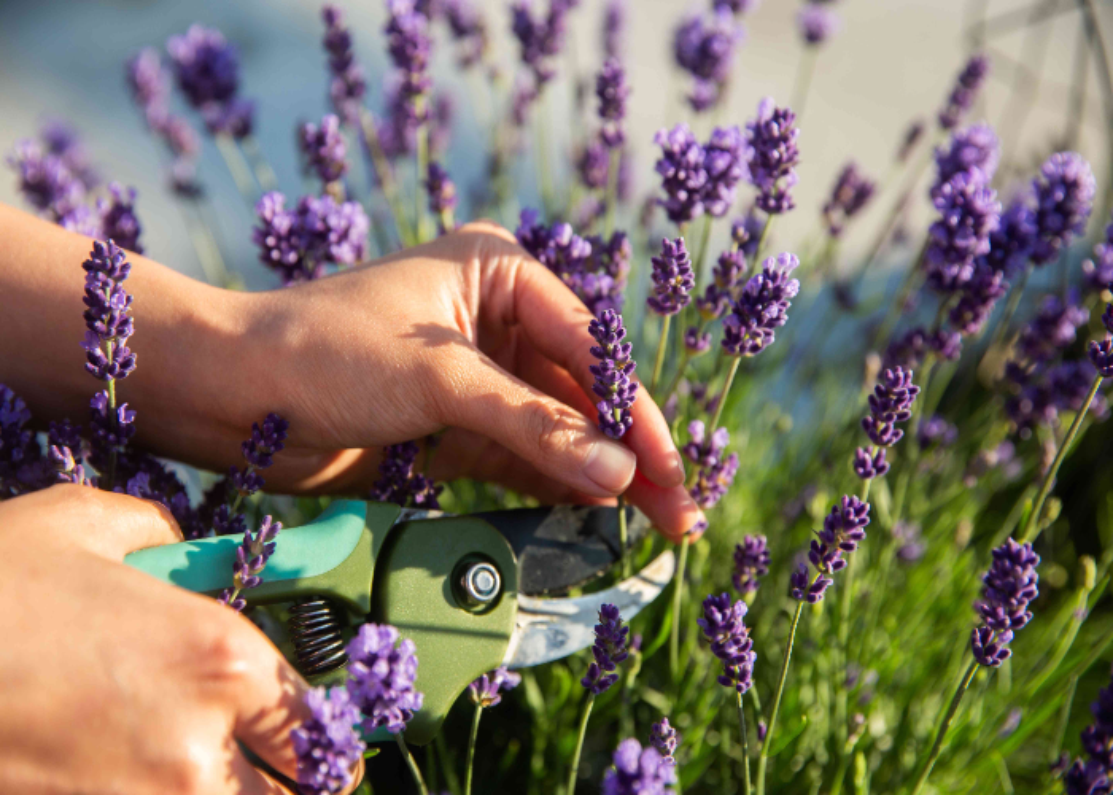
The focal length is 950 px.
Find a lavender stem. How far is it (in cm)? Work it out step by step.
Pixel: (1056, 465)
Edge pixels: (1021, 542), (1099, 376)
Apparent size = sqrt((1099 - 1021)^2 + (542 - 376)^2) = 183 px
Physical size: about 5.6 cm
Depth = focal length * physical size / apparent size = 950 * 5.6 / 183 = 29.1 cm
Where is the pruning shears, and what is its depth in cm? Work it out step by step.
Pixel: (430, 590)
Edge pixels: (124, 562), (668, 581)
Apparent size = sqrt((668 - 124)^2 + (581 - 562)^2) = 544 px
Physical size: about 16.3 cm
Depth = focal length * physical size / apparent size = 950 * 16.3 / 544 = 28.5 cm
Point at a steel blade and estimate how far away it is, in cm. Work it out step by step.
Pixel: (563, 542)
Edge pixels: (511, 547), (646, 531)
Apparent size = sqrt((646 - 511)^2 + (547 - 531)^2) = 136 px
Physical size: about 4.5 cm
Depth = focal length * physical size / apparent size = 950 * 4.5 / 136 = 31.4 cm
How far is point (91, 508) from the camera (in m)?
0.240
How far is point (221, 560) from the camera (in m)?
0.251
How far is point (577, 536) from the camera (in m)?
0.317
